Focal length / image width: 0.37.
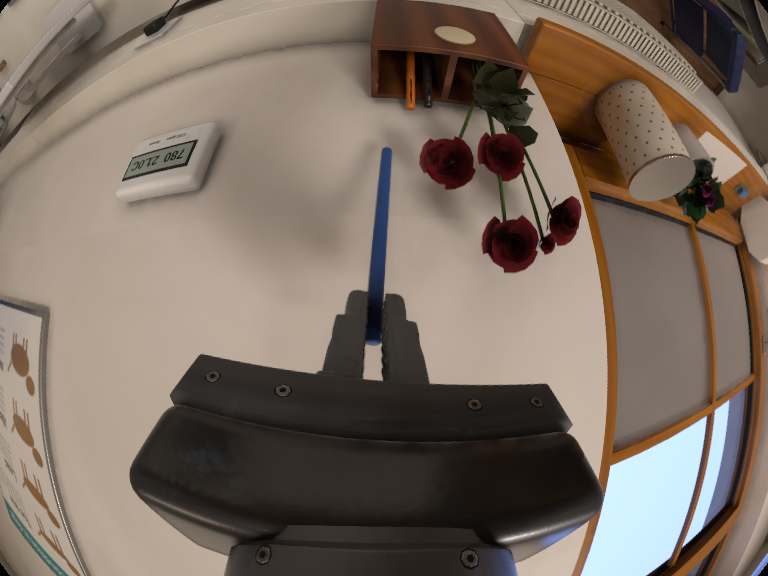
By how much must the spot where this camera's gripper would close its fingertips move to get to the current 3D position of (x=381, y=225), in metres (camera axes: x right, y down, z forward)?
(0.004, -0.053, 0.026)

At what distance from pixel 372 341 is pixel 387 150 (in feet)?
0.554

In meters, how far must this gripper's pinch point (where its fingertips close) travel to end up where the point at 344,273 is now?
0.078

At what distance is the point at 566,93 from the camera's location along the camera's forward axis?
1.115 ft

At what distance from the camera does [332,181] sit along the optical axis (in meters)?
0.255

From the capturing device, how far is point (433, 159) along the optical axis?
0.643ft

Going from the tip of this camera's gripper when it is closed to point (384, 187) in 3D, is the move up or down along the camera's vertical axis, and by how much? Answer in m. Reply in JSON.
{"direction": "up", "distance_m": 0.087}

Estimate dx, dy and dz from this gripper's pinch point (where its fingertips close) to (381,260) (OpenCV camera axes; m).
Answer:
(0.004, -0.028, 0.014)

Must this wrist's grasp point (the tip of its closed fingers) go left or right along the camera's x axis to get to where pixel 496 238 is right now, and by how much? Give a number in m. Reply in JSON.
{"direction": "right", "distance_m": 0.082}

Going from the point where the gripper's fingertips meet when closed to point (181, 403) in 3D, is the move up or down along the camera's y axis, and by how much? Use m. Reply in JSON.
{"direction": "down", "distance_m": 0.018}

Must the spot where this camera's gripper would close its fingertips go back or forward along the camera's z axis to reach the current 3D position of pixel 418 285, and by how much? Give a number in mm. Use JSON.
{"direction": "forward", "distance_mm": 69}

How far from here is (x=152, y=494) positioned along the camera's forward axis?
3.2 cm

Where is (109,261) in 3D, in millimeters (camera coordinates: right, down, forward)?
(-336, -32, 232)

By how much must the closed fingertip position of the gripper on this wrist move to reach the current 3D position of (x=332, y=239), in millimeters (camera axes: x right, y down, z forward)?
(-39, -53, 77)

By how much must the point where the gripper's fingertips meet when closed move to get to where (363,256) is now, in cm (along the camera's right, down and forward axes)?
(-1.2, -3.7, 7.4)

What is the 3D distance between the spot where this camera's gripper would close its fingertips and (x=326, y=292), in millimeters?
78

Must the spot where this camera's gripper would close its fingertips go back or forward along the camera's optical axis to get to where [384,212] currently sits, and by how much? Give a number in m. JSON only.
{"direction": "forward", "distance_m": 0.032}

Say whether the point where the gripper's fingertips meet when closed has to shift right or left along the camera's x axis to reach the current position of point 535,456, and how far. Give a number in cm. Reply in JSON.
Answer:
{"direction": "right", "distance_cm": 4.1}
